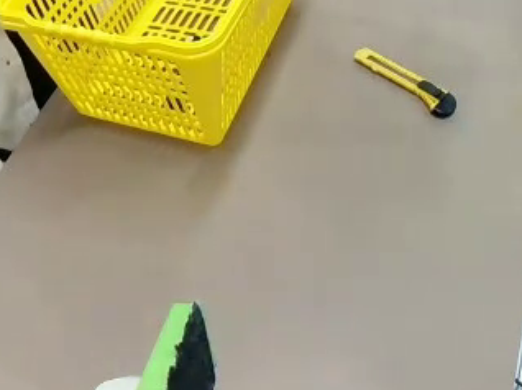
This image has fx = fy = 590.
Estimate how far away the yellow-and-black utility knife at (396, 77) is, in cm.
74.0
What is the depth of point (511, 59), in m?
0.757
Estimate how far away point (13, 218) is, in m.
0.576
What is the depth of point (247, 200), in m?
0.610
